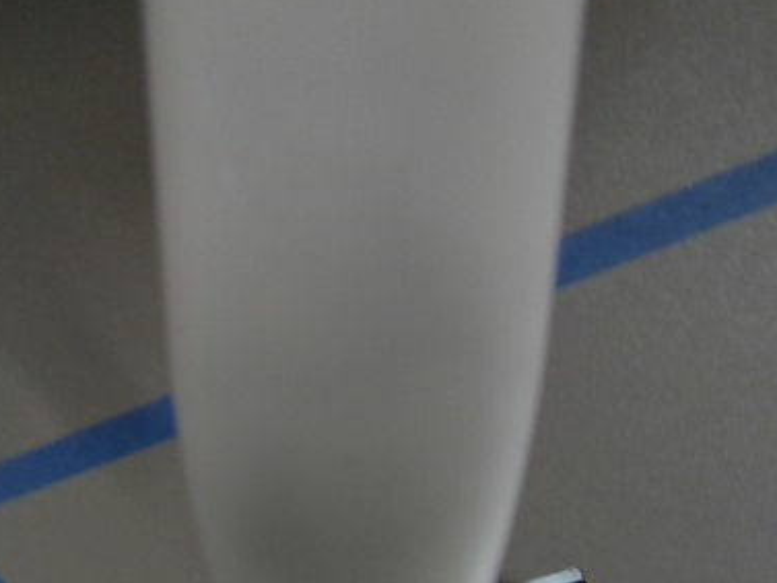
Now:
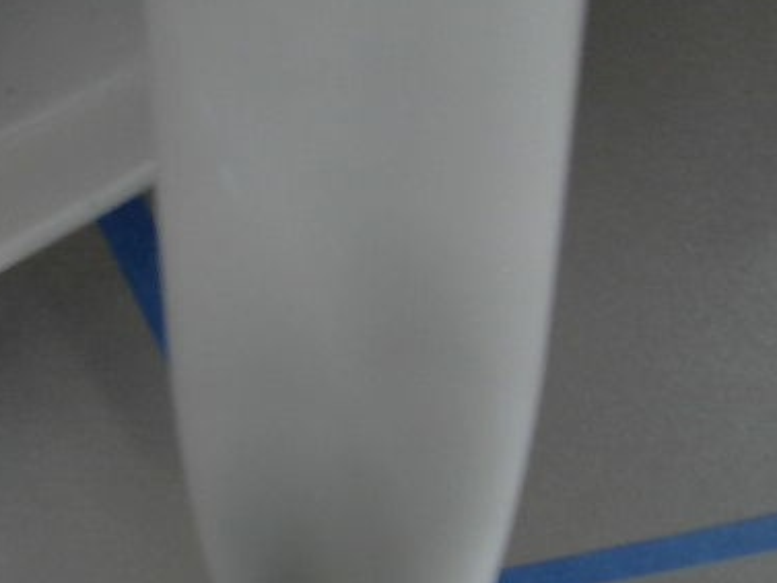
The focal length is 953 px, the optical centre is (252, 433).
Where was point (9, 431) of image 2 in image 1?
out of view
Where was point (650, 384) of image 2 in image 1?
[135, 207]
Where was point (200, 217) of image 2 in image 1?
moved
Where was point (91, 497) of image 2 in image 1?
out of view
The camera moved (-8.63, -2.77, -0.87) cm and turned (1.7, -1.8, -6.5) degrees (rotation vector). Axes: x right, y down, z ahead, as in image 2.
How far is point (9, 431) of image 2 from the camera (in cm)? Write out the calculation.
Match in image 1: out of view, so can't triangulate
Depth by eye: about 20.2 cm
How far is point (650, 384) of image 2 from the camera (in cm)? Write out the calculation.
Match in image 1: (135, 207)
Lens distortion: small
Corrected for the turn = (135, 207) rotated by (-1.7, 1.8, 6.5) degrees = (190, 227)
Shift in x = 190 - 650 = -460 px
Pixels from centre = 190 - 252 = -62 px
Depth = (focal length * move right - pixels from centre * move ahead) / shift = (953 * (-8.63) - (-62) * (-0.87)) / (-460) = (-8224.39 - 53.94) / (-460) = -8278.33 / (-460) = 18.0 cm
